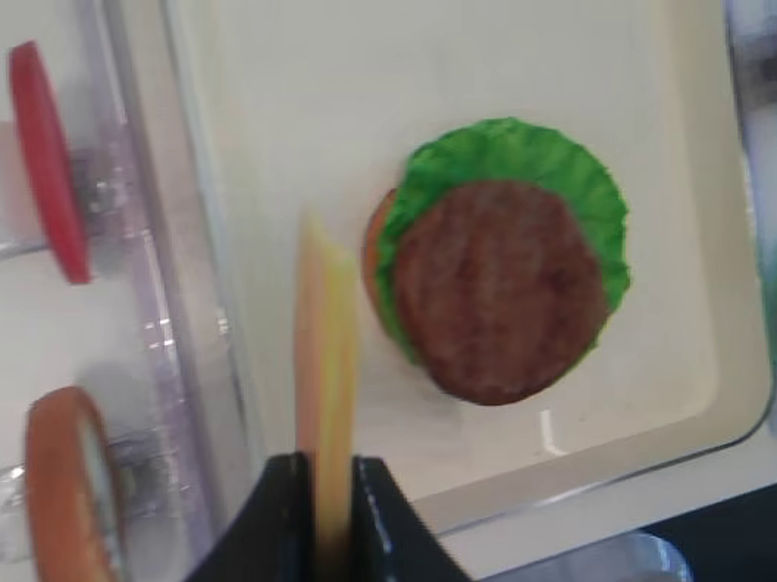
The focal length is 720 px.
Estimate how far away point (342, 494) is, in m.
0.098
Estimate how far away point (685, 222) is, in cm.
35.6
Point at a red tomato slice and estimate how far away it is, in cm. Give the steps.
Location: (49, 162)
Endpoints: (18, 46), (77, 282)
Apparent size = √((77 - 18)² + (282 - 46)²) = 243 px
True size ≈ 7.8 cm
Distance from the camera = focal length · true size / apparent size = 720 · 7.8 / 243 = 23.1 cm
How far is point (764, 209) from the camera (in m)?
0.338
